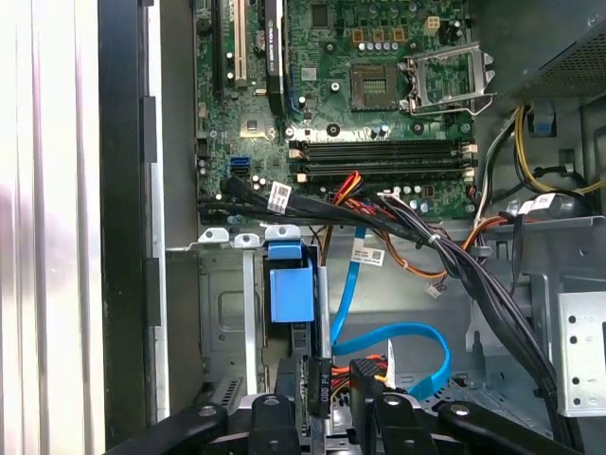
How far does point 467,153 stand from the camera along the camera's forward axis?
31.9 centimetres

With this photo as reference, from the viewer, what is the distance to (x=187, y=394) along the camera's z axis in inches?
10.46

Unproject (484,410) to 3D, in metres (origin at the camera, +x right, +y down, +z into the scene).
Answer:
(0.053, 0.052, 0.108)

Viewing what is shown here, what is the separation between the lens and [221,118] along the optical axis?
1.084 ft

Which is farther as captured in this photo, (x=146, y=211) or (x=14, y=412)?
(x=14, y=412)

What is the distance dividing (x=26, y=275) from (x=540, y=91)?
0.467 m

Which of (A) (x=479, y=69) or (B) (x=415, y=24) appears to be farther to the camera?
(B) (x=415, y=24)

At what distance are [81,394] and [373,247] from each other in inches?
11.54

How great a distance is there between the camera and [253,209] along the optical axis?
10.52 inches

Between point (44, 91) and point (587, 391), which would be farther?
point (44, 91)

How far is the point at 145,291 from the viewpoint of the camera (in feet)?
0.560

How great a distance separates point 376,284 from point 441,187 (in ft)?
0.343

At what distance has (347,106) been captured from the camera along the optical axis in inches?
13.11

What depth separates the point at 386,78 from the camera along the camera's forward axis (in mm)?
333

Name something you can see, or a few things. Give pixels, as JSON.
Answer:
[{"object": "flat blue data wire", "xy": [394, 332]}]

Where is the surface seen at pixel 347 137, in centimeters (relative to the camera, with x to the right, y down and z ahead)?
(4.2, -8.3, 33.2)

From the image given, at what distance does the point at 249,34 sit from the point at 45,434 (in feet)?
1.324

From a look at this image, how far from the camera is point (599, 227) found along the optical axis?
0.652 feet
